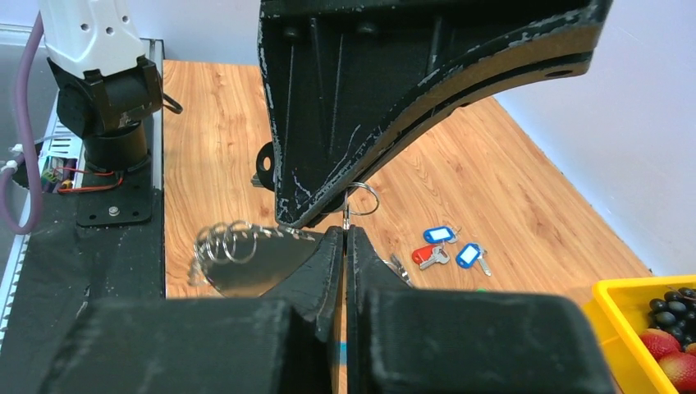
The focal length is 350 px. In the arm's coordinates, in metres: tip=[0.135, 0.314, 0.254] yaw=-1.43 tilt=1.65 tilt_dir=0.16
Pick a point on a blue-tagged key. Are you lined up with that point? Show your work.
Blue-tagged key: at (441, 234)
Spot straight below the gripper: (330, 237)
Error right in the picture ≈ 0.206 m
Error up in the picture ≈ 0.215 m
Picture right, in the arm's axes = (cos(yaw), sin(yaw)) = (cos(-1.43), sin(-1.43)) = (0.140, -0.990)
Picture up, in the arm's axes = (-sin(yaw), cos(yaw)) = (0.990, 0.140)
Move = error right × picture right + error up × picture up = 0.206 × (0.140, -0.990) + 0.215 × (0.990, 0.140) = (0.242, -0.174) m
New position = tip + move = (0.135, 0.314) + (0.242, -0.174) = (0.377, 0.140) m
Distance to move = √(0.242² + (-0.174)²) = 0.298 m
Lined up (within 0.02 m)? 0.298 ≥ 0.02, so no
